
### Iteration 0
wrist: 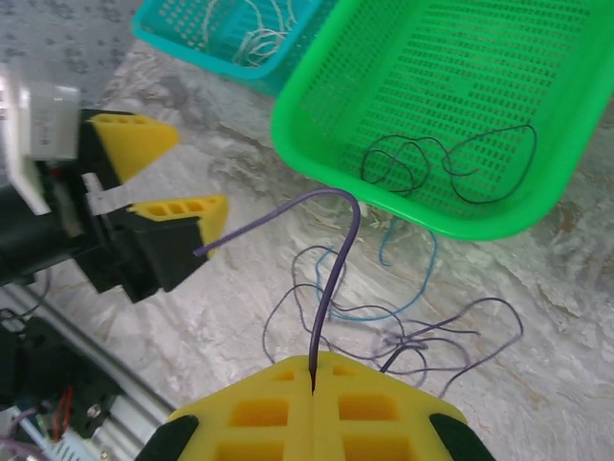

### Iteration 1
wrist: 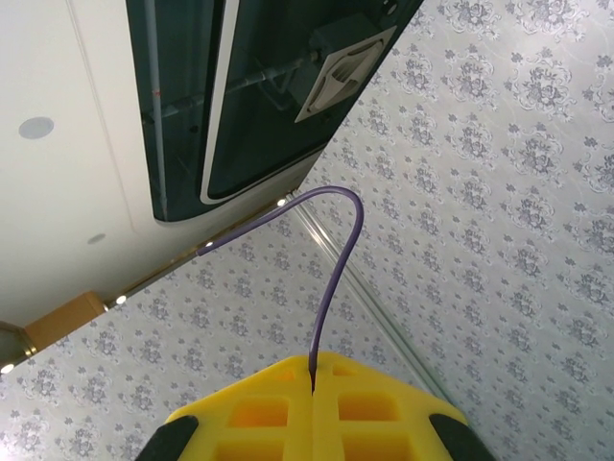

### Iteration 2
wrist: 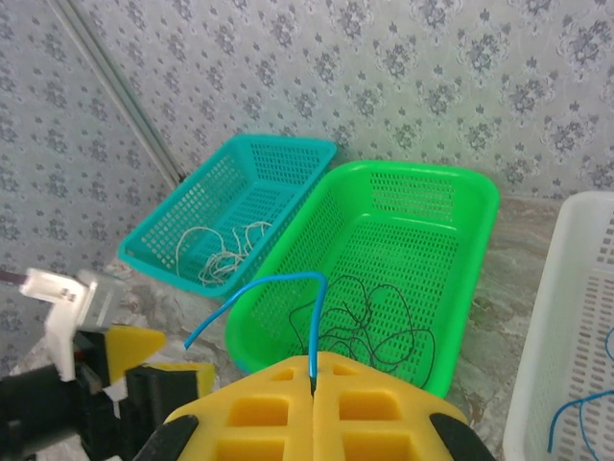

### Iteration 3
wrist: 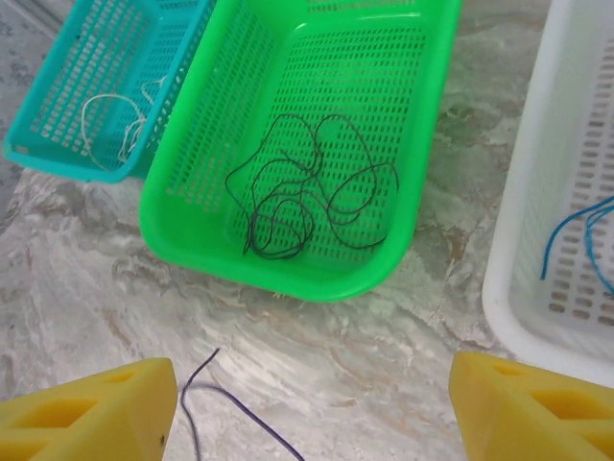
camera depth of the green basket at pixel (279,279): 0.283 m.
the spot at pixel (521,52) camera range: 0.367 m.
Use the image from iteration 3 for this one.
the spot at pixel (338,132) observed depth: 0.413 m.
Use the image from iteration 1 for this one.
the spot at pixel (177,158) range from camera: 3.119 m.
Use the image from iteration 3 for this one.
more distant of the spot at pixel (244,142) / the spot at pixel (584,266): The spot at pixel (244,142).
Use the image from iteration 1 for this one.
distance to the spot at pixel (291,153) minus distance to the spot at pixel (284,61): 1.393 m.
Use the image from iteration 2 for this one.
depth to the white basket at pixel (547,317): 0.353 m.
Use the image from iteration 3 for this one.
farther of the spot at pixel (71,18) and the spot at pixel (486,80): The spot at pixel (71,18).
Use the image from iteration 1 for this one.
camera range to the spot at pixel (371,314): 0.941 m.
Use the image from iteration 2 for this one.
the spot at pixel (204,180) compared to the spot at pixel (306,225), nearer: The spot at pixel (306,225).
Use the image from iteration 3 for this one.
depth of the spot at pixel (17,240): 0.591 m.
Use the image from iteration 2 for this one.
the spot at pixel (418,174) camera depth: 0.567 m.
